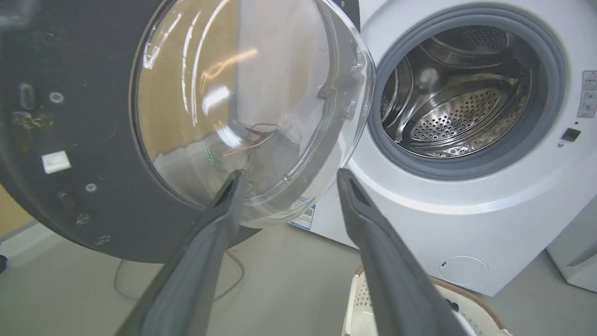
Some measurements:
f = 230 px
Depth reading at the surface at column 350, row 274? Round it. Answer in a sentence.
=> The depth of the surface at column 350, row 274 is 63 cm.
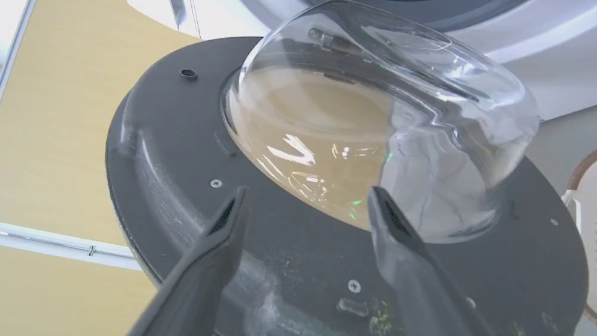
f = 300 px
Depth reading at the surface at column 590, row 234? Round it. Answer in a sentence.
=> The depth of the surface at column 590, row 234 is 41 cm.
